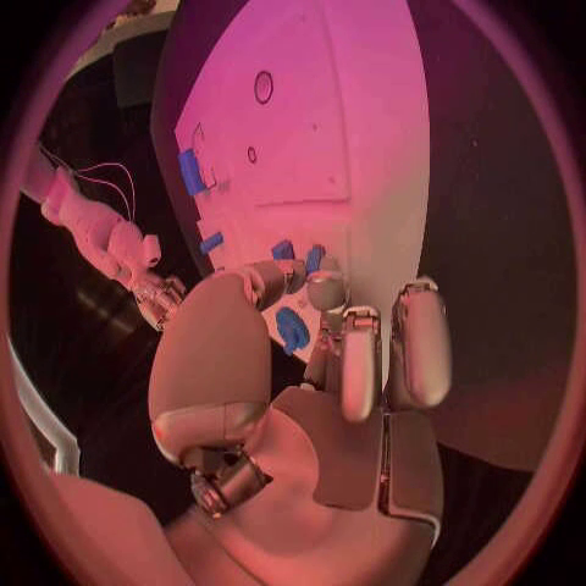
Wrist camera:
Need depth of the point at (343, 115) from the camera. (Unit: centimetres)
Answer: 8.1 cm from the camera.
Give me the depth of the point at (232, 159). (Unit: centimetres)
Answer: It's about 15.8 cm away.
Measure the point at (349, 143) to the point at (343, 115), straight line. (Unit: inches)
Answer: Just about 0.6 in.
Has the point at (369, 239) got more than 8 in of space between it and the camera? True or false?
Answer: false
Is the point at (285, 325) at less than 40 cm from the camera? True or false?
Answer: true
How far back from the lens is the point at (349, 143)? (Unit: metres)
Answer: Depth: 0.090 m.
